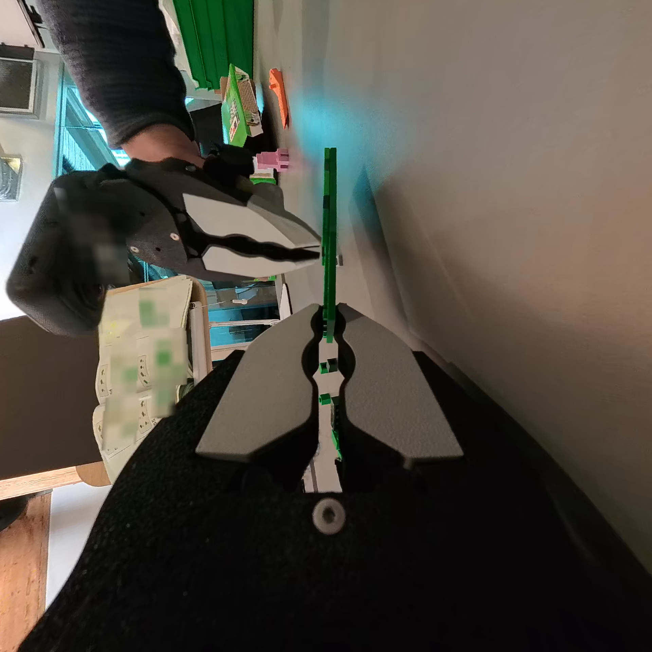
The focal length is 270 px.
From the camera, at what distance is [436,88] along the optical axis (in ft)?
0.299

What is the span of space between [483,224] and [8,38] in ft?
7.910

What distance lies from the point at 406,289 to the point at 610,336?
0.073m

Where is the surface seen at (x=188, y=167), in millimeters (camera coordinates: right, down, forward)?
(-84, -96, 167)

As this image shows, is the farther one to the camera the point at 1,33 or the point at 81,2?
the point at 1,33

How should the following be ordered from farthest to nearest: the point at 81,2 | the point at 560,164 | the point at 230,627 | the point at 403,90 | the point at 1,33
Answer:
the point at 1,33, the point at 81,2, the point at 403,90, the point at 560,164, the point at 230,627

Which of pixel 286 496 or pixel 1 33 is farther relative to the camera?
pixel 1 33

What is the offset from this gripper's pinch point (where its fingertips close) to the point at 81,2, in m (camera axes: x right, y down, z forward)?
(-0.144, -0.181, 0.017)

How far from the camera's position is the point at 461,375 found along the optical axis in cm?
9.6

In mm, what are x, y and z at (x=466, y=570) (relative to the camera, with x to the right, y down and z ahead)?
(22, 39, 43)

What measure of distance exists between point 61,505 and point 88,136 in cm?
474.5

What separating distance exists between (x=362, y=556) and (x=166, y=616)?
30mm

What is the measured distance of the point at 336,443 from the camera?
0.771ft

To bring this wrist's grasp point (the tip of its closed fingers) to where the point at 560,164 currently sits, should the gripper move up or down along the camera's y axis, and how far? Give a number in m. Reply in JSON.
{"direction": "up", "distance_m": 0.026}

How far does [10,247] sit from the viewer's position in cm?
238.8

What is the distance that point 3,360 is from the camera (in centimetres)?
50.0

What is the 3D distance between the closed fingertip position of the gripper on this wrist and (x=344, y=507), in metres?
0.102

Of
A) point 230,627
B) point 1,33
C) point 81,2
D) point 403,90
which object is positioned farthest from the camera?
point 1,33

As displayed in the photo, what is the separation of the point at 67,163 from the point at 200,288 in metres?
4.471

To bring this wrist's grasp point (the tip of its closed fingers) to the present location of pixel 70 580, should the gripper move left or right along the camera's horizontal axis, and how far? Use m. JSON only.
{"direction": "left", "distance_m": 0.042}

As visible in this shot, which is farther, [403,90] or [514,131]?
[403,90]

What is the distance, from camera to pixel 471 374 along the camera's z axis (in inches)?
3.60

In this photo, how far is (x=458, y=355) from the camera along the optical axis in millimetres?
96

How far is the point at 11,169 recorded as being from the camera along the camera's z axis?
2.525m

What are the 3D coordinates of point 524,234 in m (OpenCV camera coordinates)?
(0.050, -0.023, 0.069)

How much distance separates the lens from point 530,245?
68 millimetres

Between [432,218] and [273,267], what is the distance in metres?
0.136
